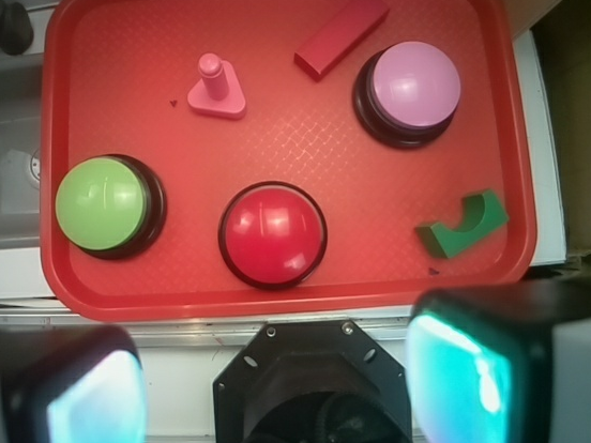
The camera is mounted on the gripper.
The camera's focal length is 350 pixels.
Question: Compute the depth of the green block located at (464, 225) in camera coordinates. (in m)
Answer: 0.294

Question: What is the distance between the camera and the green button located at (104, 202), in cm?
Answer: 25.0

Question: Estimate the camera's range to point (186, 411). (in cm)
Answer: 28.6

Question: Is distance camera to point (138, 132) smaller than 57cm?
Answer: Yes

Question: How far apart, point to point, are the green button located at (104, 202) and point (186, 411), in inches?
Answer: 7.2

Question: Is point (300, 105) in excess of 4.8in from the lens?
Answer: Yes

